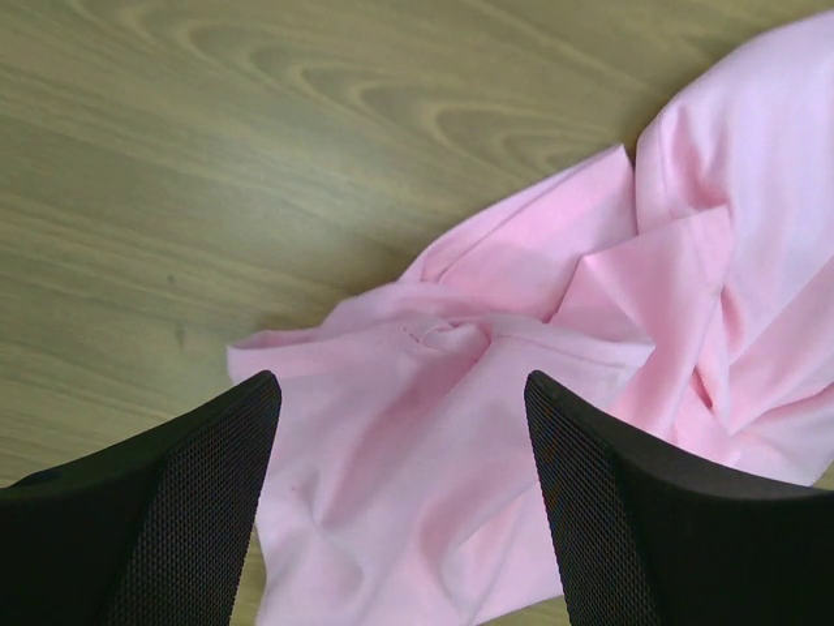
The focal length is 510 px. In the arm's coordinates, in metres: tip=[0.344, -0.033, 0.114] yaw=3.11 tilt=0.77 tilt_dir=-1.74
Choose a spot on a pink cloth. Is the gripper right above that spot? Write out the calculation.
Pink cloth: pixel (430, 444)
Going straight down, the gripper lands at: (382, 338)
Offset right in the image ≈ 0.018 m
Offset up in the image ≈ -0.039 m
Image right, in the arm's axes = (cos(yaw), sin(yaw)) = (cos(3.11), sin(3.11)) = (-1.000, 0.032)
Image up, in the arm's axes = (-sin(yaw), cos(yaw)) = (-0.032, -1.000)
Move = offset right × image right + offset up × image up = 0.018 × (-1.000, 0.032) + (-0.039) × (-0.032, -1.000) = (-0.017, 0.040) m
New position = tip + move = (0.344, -0.033) + (-0.017, 0.040) = (0.327, 0.007) m
Length of the move = √((-0.017)² + 0.040²) = 0.043 m
Lined up (within 0.02 m)? 0.043 ≥ 0.02, so no
